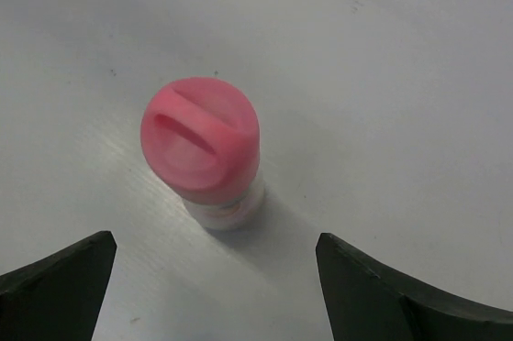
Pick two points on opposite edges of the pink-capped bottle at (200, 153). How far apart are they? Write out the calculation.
True size ~ 3.9 cm
Edge pixels: (146, 158), (259, 149)
Apparent size = sqrt((259 - 146)**2 + (158 - 149)**2) = 113 px
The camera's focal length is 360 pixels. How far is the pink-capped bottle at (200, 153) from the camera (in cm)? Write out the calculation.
Distance from the camera = focal length * true size / apparent size = 360 * 3.9 / 113 = 12.4 cm
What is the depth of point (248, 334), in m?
0.222
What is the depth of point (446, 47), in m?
0.252
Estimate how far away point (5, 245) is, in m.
0.245
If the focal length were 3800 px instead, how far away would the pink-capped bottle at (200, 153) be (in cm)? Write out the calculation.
Distance from the camera = focal length * true size / apparent size = 3800 * 3.9 / 113 = 131.2 cm
